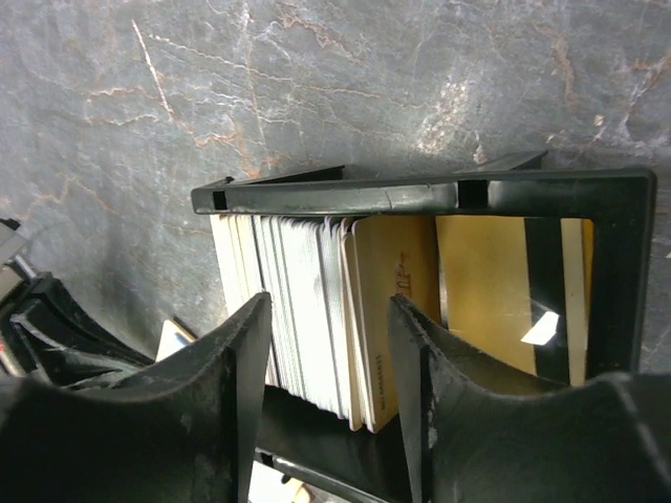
Where along the depth axis is the spot at (254, 166), counting from the camera?
Answer: 9.5in.
What's the camera's distance to the spot at (539, 119)?
Answer: 6.1in.
From the camera, how far is the spot at (260, 405)?
Answer: 5.3in.
Can you tell how far the spot at (403, 183) is from the camera?
Answer: 4.2in.
Is the spot at (207, 441) in excess of 1.3in from the lens?
Answer: Yes.
